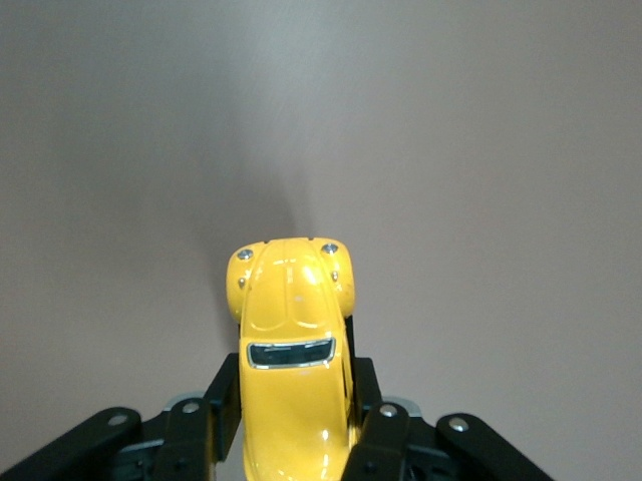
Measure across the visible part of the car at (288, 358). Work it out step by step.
Physical span ~ 3.8 cm
Edge pixels: (239, 360), (350, 357)
Apparent span = sqrt((350 - 239)**2 + (360 - 357)**2) = 111 px
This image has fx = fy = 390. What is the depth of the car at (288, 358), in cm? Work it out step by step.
Depth = focal length * physical span / apparent span = 390 * 3.8 / 111 = 13.4 cm
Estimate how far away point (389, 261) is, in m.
0.252
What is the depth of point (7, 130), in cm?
22.1
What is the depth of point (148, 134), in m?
0.232
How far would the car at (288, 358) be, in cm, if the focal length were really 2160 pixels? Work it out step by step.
Depth = focal length * physical span / apparent span = 2160 * 3.8 / 111 = 73.9 cm
